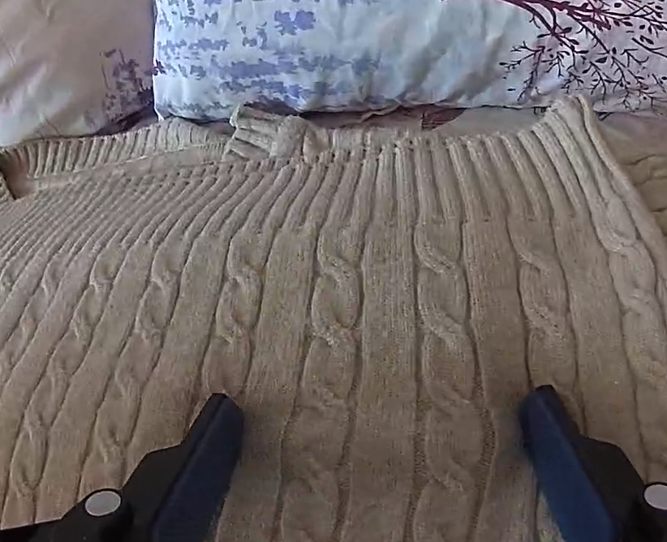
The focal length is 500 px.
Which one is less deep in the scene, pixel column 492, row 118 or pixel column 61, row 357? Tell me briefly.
pixel column 61, row 357
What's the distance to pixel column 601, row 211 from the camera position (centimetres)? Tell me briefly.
13 cm or so.
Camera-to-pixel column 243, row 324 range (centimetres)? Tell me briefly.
Approximately 13 cm.
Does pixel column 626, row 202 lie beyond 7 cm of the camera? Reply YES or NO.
YES
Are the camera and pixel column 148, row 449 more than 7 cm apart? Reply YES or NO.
YES
